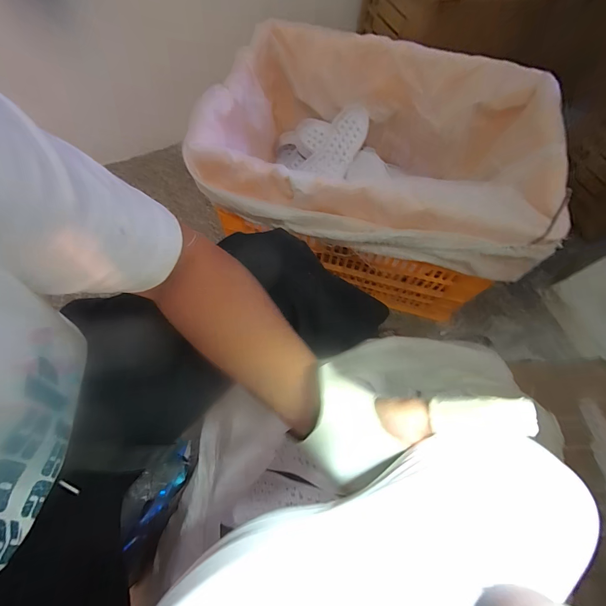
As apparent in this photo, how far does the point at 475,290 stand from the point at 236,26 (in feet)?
2.556

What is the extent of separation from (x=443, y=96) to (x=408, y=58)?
125mm

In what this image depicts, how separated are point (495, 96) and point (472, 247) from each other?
1.495ft

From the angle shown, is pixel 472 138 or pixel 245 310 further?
pixel 472 138

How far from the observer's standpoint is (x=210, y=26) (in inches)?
24.09

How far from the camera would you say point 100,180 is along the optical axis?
0.212 m

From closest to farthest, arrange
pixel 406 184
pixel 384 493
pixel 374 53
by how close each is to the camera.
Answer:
pixel 384 493
pixel 406 184
pixel 374 53

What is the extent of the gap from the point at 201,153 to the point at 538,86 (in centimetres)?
73.4

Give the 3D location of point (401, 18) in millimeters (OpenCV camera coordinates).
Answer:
(279, -807, 845)

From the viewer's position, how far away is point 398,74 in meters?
0.766

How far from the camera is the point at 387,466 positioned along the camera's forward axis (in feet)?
0.713

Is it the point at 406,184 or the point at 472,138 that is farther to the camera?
the point at 472,138

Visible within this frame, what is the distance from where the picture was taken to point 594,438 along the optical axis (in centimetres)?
70.7

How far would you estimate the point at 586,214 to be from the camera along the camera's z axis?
960 millimetres

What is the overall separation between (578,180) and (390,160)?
0.606 metres

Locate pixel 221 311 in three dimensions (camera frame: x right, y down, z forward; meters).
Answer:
(-0.073, 0.008, 0.266)

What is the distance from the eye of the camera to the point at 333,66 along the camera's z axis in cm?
77.5

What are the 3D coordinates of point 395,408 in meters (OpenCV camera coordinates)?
(0.069, 0.079, 0.223)

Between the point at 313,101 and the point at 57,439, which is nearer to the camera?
the point at 57,439

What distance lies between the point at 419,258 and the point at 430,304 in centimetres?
30.5

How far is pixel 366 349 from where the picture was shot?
0.546 meters

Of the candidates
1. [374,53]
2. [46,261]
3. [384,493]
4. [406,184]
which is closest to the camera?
[46,261]

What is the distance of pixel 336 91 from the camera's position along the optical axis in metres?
0.837
